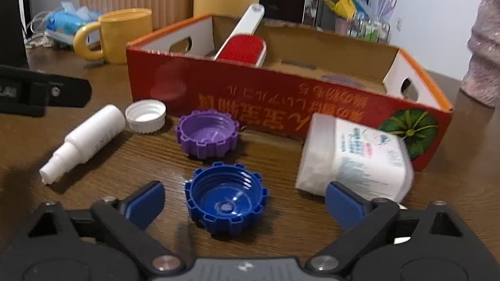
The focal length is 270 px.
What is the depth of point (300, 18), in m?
4.39
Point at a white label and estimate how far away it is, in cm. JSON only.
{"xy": [369, 164], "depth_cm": 17.1}
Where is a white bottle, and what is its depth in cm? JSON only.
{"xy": [93, 134], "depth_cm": 20.5}
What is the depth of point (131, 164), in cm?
21.1
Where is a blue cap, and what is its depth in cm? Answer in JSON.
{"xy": [226, 198], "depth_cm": 17.8}
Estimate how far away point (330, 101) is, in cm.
21.8
